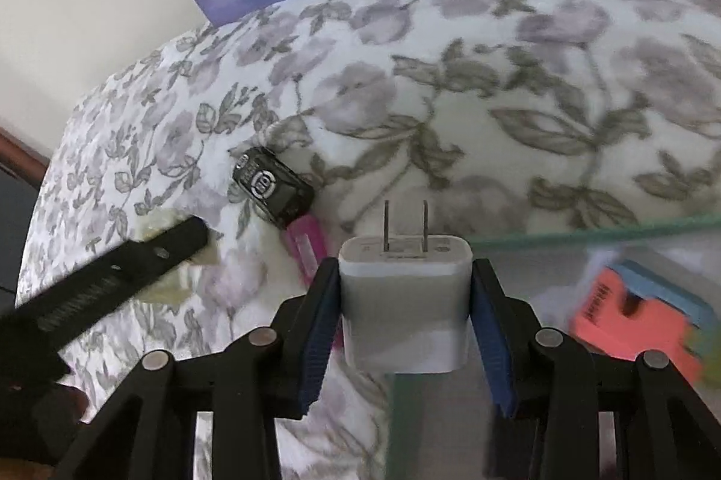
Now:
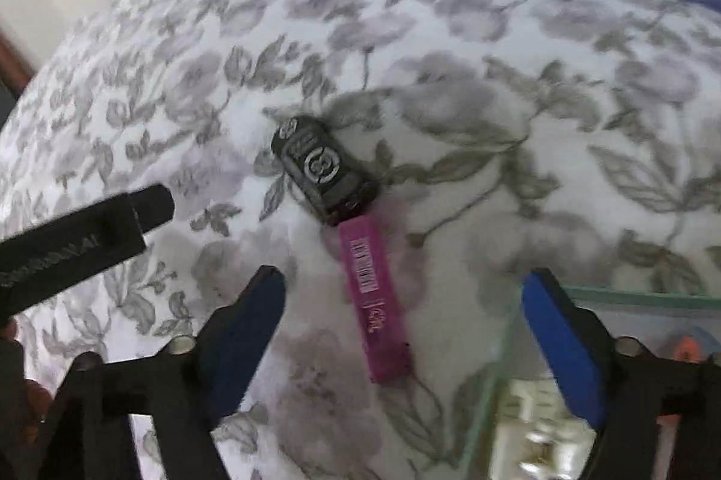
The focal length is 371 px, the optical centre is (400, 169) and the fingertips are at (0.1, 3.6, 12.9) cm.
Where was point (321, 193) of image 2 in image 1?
[267, 207]
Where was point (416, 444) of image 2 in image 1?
[373, 400]
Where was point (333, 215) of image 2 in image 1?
[280, 221]
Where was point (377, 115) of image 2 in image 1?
[307, 132]
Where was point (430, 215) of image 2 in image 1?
[356, 203]
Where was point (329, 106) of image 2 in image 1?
[270, 135]
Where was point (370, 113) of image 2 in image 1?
[301, 133]
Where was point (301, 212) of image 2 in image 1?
[265, 224]
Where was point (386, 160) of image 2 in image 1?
[319, 168]
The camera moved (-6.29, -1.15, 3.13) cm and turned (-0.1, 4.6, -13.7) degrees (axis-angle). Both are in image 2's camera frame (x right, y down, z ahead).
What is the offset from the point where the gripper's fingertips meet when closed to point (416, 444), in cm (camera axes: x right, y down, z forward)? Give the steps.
Same point in image 1: (373, 400)
Lens distortion: too large to triangulate
Estimated depth ≈ 13.2 cm
Right of the camera ≈ 0.7 cm
Down from the camera ≈ 12.3 cm
From the fingertips = (right, down, depth) − fingertips = (0.7, 12.3, 13.2) − (0.1, 3.6, 12.9) = (0.6, 8.7, 0.3) cm
Between the fingers? no
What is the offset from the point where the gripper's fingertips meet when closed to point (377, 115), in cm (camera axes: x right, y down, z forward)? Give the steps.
Same point in image 1: (307, 132)
Lens distortion: small
With the camera's turn undone = (307, 132) rotated by (0.1, -4.6, 13.7) degrees = (287, 105)
Shift in x = 287 − 377 = -90 px
Pixels from centre = 287 − 400 = -113 px
Depth = (focal length × move right − pixels from centre × move ahead) / shift = (371 × (-6.29) − (-113) × 3.13) / (-90) = (-2333.59 − (-353.69)) / (-90) = -1979.9 / (-90) = 22.0 cm
Right of the camera = (x − centre x) × depth / focal length = (377 − 400) × 22.0 / 371 = -1.4 cm
Down from the camera = (y − centre y) × depth / focal length = (115 − 169) × 22.0 / 371 = -3.2 cm
From the fingertips = (right, down, depth) − fingertips = (-1.4, -3.2, 22.0) − (0.1, 3.6, 12.9) = (-1.5, -6.8, 9.1) cm
Between the fingers? no
